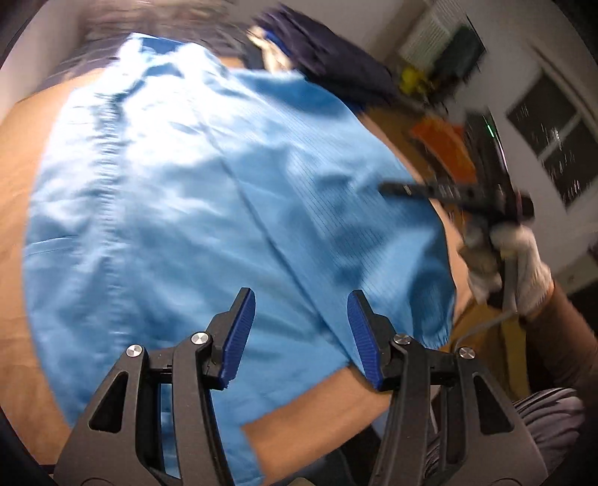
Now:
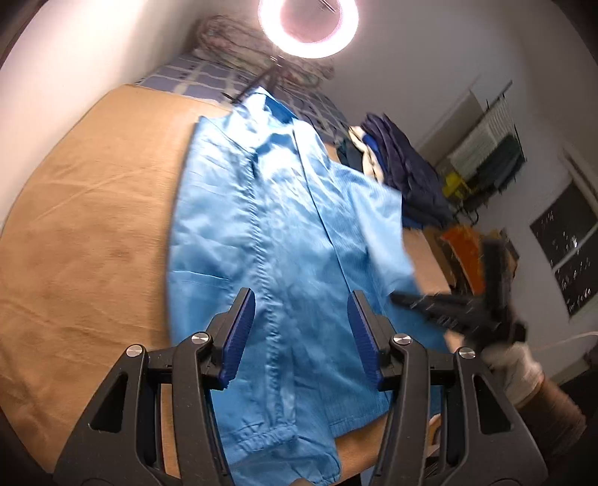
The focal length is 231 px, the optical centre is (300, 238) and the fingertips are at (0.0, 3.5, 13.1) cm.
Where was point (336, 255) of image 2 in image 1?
[222, 161]
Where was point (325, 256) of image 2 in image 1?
[203, 166]
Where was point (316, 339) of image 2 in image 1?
[182, 280]
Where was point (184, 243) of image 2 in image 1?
[30, 216]
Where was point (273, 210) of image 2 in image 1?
[137, 140]
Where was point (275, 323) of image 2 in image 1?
[117, 272]
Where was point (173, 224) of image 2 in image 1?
[28, 203]
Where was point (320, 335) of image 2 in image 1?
[186, 274]
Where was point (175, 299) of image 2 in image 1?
[23, 277]
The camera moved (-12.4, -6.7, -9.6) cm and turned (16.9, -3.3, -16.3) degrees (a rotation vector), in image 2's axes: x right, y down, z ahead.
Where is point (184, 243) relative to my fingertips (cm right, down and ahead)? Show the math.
Match in image 1: (30, 216)
Lens distortion: too large to triangulate
Depth by eye ≈ 22.8 cm
Right of the camera ≈ -12.6 cm
Down from the camera ≈ 0.5 cm
Offset = (right, down, depth) − fingertips = (-12.6, 0.5, 22.8) − (0.0, 3.5, 13.1) = (-12.6, -3.0, 9.7) cm
Between the fingers? no
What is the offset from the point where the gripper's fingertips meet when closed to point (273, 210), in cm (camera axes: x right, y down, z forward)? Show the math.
Match in image 1: (137, 140)
Lens distortion: too large to triangulate
Depth by eye ≈ 37.0 cm
Right of the camera = (x − centre x) × depth / focal length = (273 − 300) × 37.0 / 231 = -4.3 cm
Down from the camera = (y − centre y) × depth / focal length = (210 − 238) × 37.0 / 231 = -4.5 cm
Offset = (right, down, depth) − fingertips = (-4.3, -4.5, 37.0) − (0.0, 3.5, 13.1) = (-4.3, -8.0, 23.9) cm
Between the fingers? no
